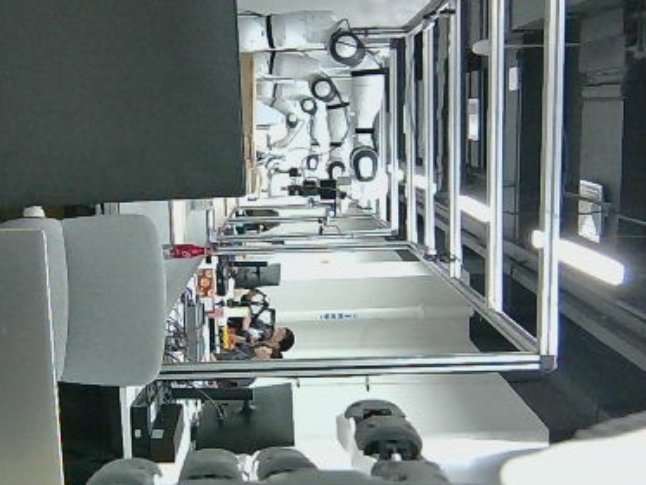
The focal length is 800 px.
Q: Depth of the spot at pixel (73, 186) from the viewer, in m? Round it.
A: 0.69
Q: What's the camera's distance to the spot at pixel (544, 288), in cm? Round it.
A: 209
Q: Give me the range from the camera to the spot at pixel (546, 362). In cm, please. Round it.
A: 188
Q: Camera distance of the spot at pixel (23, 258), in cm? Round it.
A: 71
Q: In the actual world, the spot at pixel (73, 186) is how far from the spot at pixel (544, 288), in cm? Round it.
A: 161
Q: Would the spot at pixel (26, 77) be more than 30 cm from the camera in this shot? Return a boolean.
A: true
